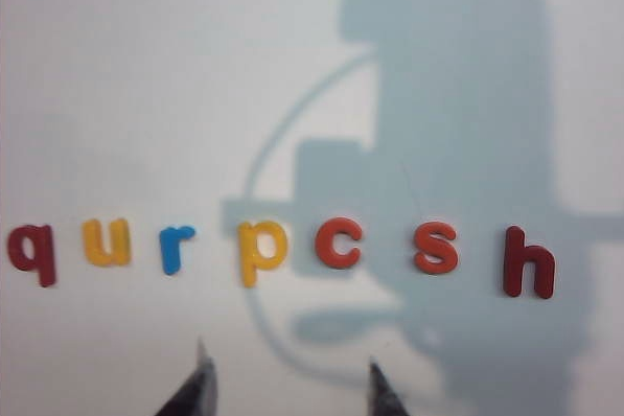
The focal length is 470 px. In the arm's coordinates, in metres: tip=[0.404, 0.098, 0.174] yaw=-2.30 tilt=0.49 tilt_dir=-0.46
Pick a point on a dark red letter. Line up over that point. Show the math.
Dark red letter: pixel (520, 254)
Where the gripper would land: (358, 244)
Offset right in the picture ≈ 0.073 m
Offset up in the picture ≈ -0.001 m
Picture right, in the arm's axes = (cos(yaw), sin(yaw)) = (cos(-2.30), sin(-2.30)) = (-0.666, -0.746)
Picture up, in the arm's axes = (-sin(yaw), cos(yaw)) = (0.746, -0.666)
Move = offset right * picture right + offset up * picture up = 0.073 * (-0.666, -0.746) + (-0.001) * (0.746, -0.666) = (-0.049, -0.054) m
New position = tip + move = (0.404, 0.098) + (-0.049, -0.054) = (0.355, 0.044) m
Distance to move = sqrt((-0.049)^2 + (-0.054)^2) = 0.073 m
Lined up to begin with (within 0.02 m)? 0.073 >= 0.02, so no
